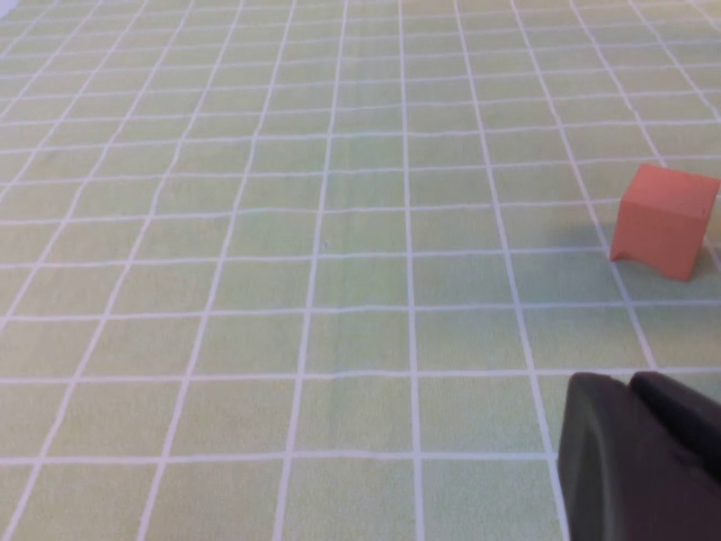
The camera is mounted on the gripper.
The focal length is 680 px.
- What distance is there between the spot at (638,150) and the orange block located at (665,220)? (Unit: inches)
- about 4.6 in
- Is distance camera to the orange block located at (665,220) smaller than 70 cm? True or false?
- true
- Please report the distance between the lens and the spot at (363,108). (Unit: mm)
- about 480 mm
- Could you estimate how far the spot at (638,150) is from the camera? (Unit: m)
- about 0.410 m
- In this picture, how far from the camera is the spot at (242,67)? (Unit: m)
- about 0.552 m
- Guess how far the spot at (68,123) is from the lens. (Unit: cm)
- about 50.0 cm
